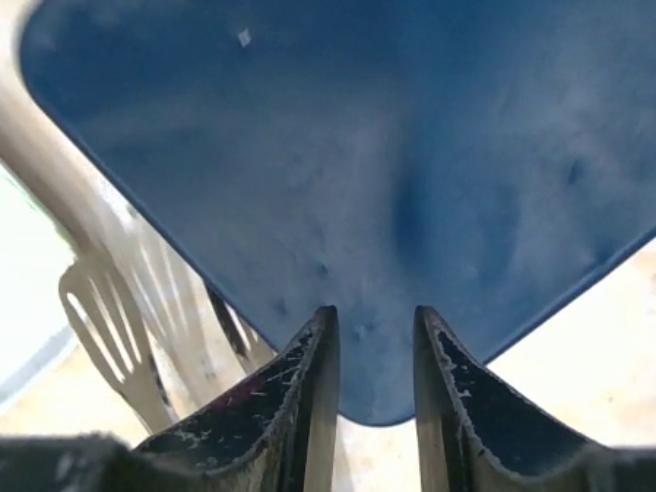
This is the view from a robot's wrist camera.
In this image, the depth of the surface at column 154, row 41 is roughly 8 inches.
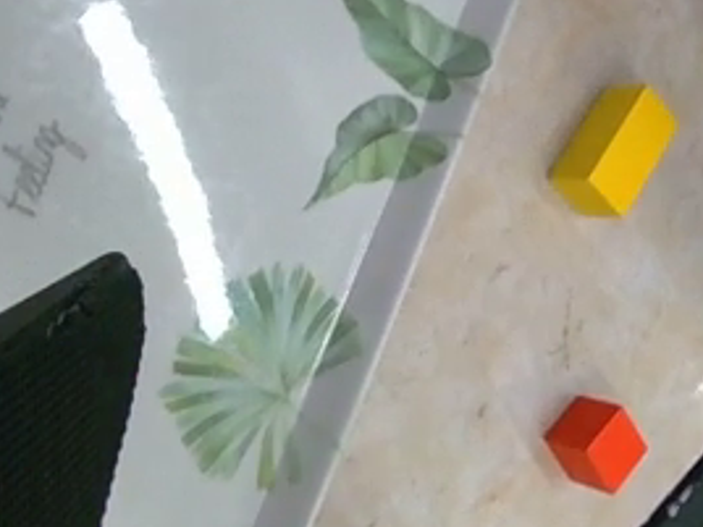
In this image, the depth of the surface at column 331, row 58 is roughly 15 inches.
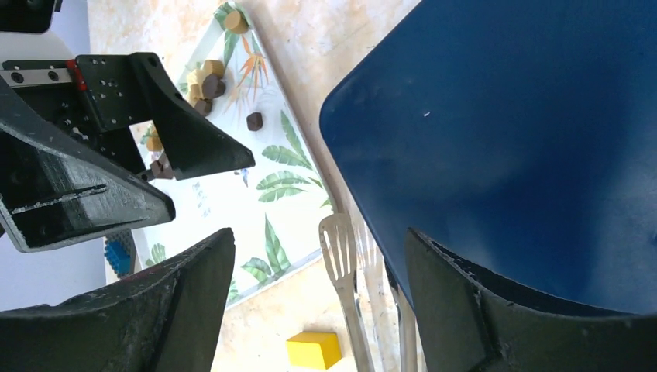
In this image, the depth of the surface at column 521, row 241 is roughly 6 inches.
